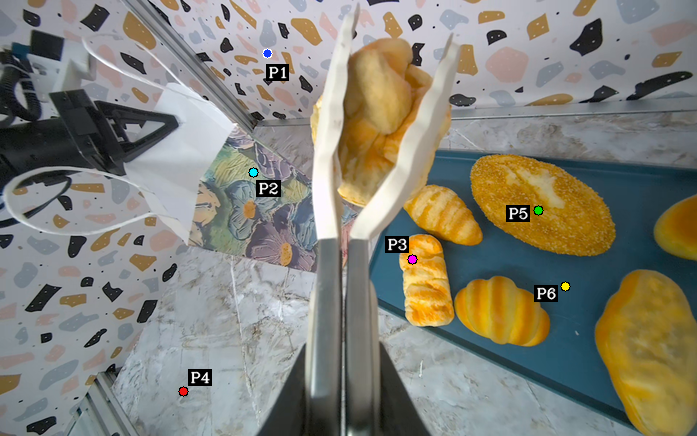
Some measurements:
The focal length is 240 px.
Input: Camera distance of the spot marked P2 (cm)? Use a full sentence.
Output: The picture puts the spot marked P2 at a depth of 24.2 centimetres.
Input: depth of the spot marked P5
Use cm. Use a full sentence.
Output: The spot marked P5 is at a depth of 28.2 centimetres.
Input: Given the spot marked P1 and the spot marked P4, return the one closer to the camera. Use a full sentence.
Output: Between the spot marked P4 and the spot marked P1, the nearer to the camera turns out to be the spot marked P4.
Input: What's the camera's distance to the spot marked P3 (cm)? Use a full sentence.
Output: Relative to the camera, the spot marked P3 sits at a depth of 33.1 centimetres.
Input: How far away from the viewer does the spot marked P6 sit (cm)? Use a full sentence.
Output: The distance between the camera and the spot marked P6 comes out to 28.6 centimetres.
